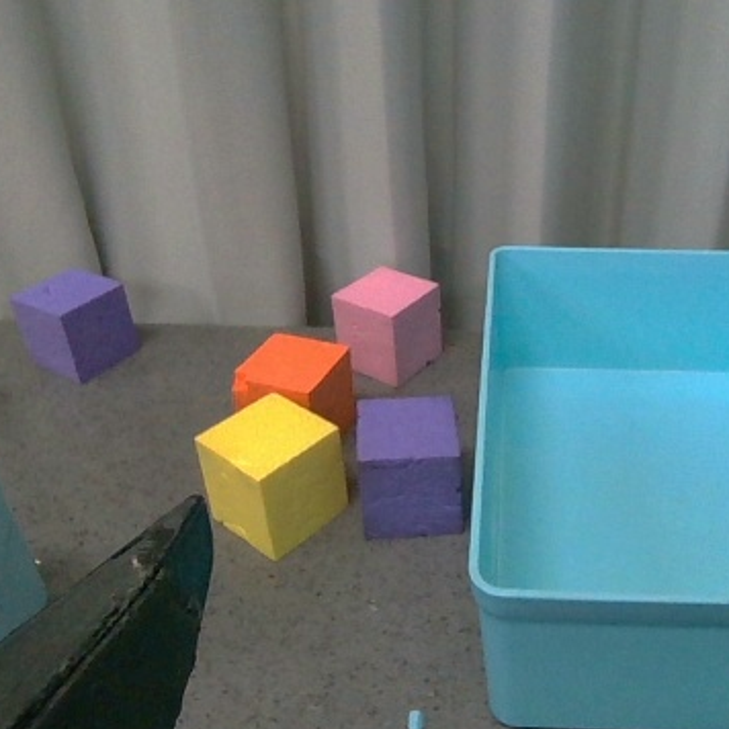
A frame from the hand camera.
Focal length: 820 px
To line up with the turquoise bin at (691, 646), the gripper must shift right.
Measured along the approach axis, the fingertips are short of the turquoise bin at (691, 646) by 14.6 centimetres.
